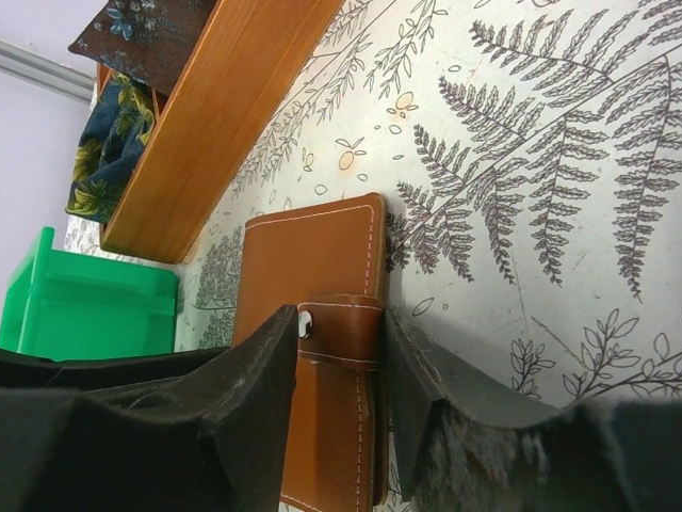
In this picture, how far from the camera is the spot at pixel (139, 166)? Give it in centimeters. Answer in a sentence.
The spot at pixel (139, 166) lies at roughly 24.0 centimeters from the camera.
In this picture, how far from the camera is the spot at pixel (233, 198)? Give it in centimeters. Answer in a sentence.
The spot at pixel (233, 198) lies at roughly 25.9 centimeters from the camera.
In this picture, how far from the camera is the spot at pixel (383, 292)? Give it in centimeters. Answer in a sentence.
The spot at pixel (383, 292) lies at roughly 15.4 centimeters from the camera.
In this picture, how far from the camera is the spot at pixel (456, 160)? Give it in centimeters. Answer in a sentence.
The spot at pixel (456, 160) lies at roughly 14.7 centimeters from the camera.
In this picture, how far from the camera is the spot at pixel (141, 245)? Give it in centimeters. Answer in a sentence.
The spot at pixel (141, 245) lies at roughly 27.5 centimeters from the camera.
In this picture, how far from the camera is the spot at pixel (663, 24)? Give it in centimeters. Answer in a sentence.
The spot at pixel (663, 24) lies at roughly 10.9 centimeters from the camera.
